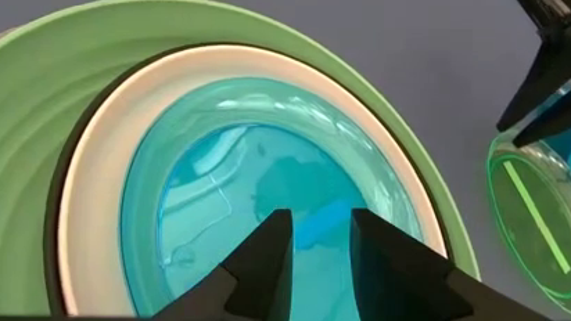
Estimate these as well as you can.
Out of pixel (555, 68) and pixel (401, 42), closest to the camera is pixel (555, 68).
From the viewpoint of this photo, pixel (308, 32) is 31.7 cm away.
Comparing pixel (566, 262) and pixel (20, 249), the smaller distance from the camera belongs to pixel (20, 249).
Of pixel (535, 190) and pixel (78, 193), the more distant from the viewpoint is pixel (535, 190).
